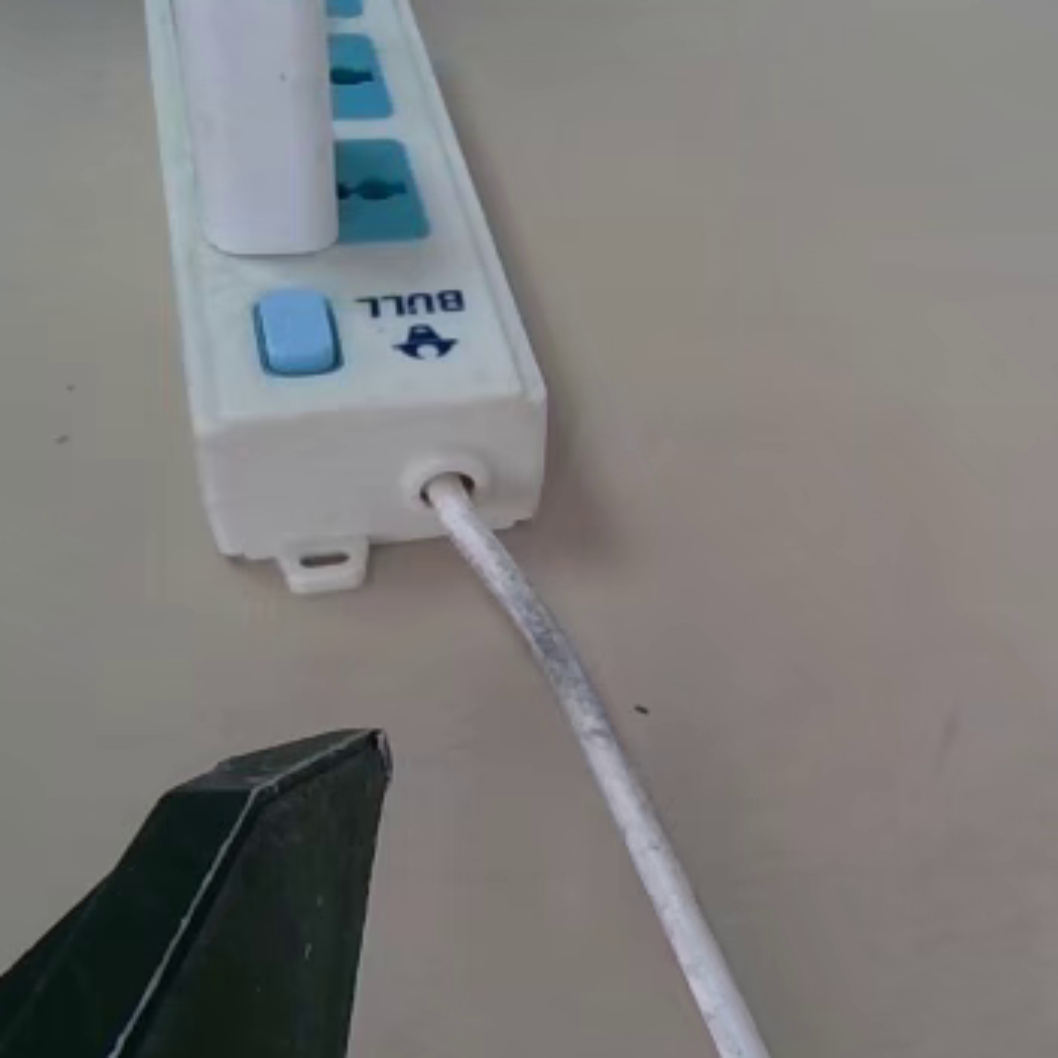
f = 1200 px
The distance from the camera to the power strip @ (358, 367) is 20 centimetres.
